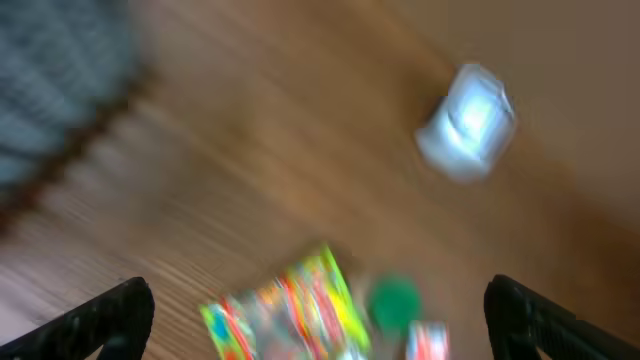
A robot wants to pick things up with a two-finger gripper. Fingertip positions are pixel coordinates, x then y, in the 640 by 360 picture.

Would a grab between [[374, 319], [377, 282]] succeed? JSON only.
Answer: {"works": false, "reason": "too_narrow"}

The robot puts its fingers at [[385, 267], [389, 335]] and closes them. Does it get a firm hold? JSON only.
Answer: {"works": true}

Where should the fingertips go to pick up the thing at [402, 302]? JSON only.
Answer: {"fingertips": [[373, 335], [390, 269]]}

